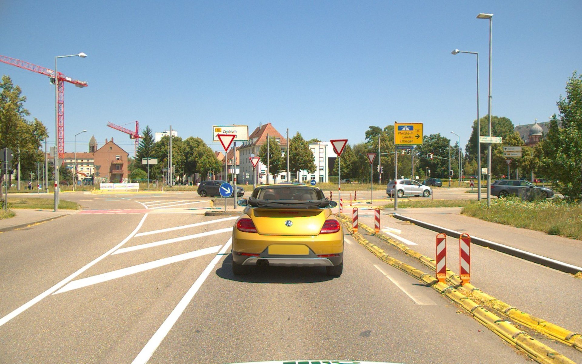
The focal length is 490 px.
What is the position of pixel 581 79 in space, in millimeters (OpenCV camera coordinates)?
(13666, -4531, 23436)

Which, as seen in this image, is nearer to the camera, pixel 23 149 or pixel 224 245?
pixel 224 245

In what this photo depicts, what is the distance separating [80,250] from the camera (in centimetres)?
1143

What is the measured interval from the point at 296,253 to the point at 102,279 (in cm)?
318

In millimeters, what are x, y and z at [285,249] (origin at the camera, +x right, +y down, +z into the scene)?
(-145, 982, 7125)

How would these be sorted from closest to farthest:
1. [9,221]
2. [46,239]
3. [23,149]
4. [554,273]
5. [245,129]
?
[554,273], [46,239], [9,221], [245,129], [23,149]

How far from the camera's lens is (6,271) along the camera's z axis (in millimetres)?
8740

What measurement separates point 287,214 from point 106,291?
2791 millimetres

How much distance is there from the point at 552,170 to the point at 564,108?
293 cm

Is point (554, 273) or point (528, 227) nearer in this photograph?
point (554, 273)

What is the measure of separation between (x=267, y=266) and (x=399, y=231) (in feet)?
28.6

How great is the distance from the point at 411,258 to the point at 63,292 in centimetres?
634

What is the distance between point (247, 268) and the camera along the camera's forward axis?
7210mm

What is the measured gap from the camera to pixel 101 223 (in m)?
19.3

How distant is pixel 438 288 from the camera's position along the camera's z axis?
23.3ft

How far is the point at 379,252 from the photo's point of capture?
408 inches

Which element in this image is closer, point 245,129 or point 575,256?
point 575,256

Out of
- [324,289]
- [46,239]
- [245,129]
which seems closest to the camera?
[324,289]

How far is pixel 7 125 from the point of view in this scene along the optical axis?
35231mm

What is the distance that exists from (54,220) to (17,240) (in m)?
7.78

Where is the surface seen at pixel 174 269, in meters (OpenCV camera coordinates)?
(-2.11, 1.50, 8.50)

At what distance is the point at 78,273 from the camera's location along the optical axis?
332 inches

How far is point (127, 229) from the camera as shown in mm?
16387
